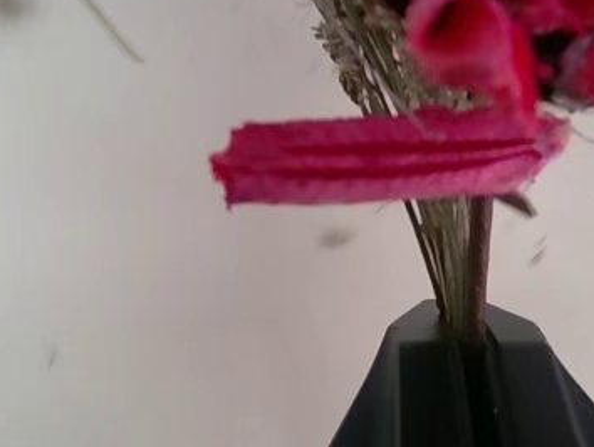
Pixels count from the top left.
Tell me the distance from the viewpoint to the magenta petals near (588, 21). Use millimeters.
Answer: 66 mm
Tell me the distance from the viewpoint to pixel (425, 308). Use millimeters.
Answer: 93 mm
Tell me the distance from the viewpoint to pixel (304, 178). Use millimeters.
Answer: 66 mm
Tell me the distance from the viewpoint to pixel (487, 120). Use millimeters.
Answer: 66 mm
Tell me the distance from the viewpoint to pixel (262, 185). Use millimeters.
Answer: 66 mm
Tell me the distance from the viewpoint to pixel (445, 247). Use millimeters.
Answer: 79 mm
